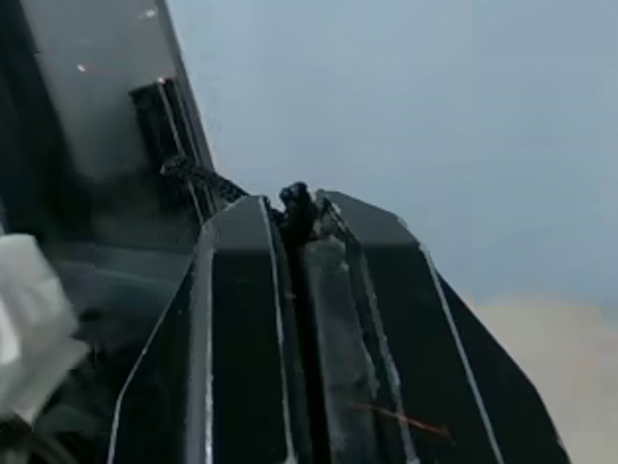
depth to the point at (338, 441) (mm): 66
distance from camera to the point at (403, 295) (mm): 73
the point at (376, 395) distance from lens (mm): 67
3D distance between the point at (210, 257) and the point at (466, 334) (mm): 24
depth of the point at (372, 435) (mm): 66
